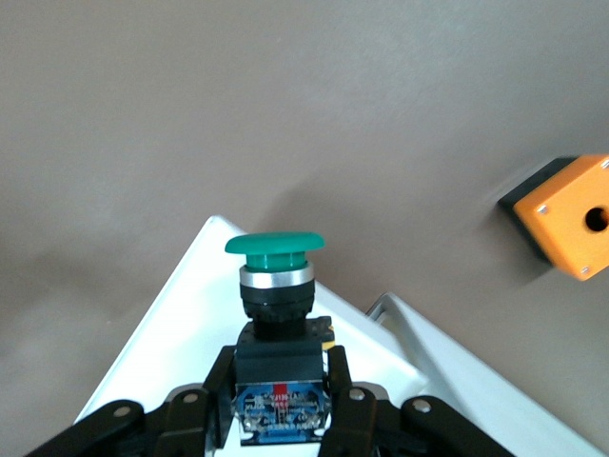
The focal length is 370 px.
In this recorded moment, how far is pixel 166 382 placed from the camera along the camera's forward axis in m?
0.300

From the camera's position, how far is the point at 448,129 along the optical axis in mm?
342

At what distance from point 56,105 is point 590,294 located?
1.820 feet

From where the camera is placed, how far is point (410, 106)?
0.339 metres

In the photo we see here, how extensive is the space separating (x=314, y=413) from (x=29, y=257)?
1.265 ft

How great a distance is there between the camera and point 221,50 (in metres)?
0.336

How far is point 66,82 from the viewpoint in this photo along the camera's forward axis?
0.346 m

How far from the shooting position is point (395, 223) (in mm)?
359

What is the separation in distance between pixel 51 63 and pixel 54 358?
0.306m

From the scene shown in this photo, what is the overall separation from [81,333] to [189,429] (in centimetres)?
37.2

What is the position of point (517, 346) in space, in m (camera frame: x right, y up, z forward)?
(0.217, -0.119, 0.376)

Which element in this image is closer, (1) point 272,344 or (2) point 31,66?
(1) point 272,344

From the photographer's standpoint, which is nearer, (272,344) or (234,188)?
(272,344)

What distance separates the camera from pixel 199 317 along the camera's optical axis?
0.289 metres

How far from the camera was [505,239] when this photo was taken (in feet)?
1.167

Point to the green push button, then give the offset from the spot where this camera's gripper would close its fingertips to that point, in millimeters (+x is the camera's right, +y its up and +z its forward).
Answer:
[276, 314], offset (0, 29, -30)

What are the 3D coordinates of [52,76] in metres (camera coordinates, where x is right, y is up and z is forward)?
(-0.240, 0.145, 0.345)

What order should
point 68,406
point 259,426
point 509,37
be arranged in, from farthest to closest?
point 68,406 → point 509,37 → point 259,426
